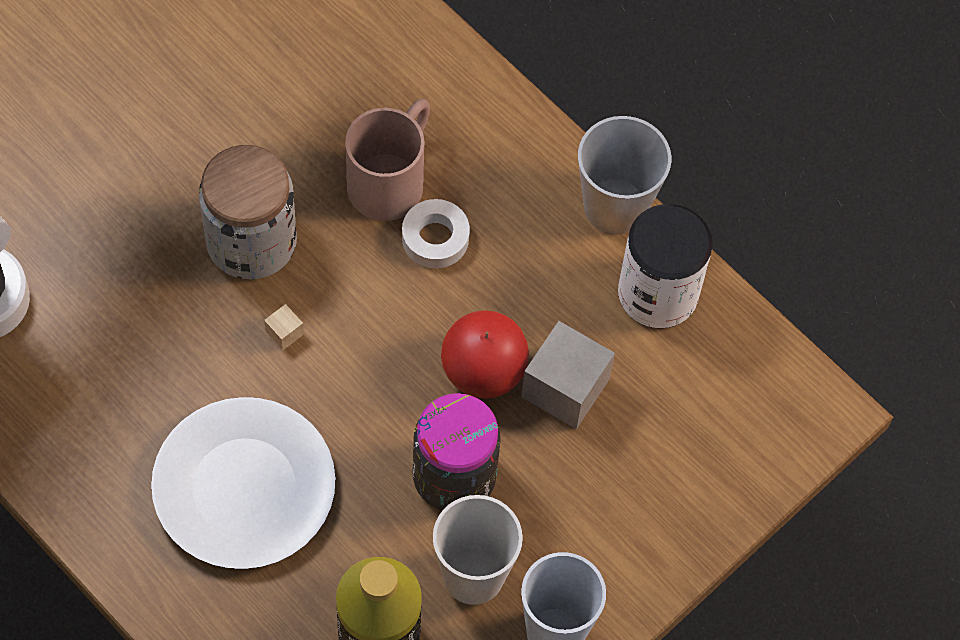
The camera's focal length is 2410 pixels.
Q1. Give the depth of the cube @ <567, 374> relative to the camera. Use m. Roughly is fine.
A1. 2.1 meters.

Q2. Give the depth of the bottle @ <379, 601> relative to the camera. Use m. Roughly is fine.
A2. 1.9 meters.

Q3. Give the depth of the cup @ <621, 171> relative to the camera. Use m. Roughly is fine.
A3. 2.2 meters.

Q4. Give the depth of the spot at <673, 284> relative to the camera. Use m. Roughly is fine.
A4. 2.1 meters.

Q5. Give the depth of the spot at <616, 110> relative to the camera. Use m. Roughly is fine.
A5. 3.0 meters.

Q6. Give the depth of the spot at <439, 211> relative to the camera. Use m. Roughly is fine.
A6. 2.2 meters.

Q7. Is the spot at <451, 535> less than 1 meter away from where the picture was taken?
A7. No.

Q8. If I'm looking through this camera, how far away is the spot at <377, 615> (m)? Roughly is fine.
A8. 1.9 meters.

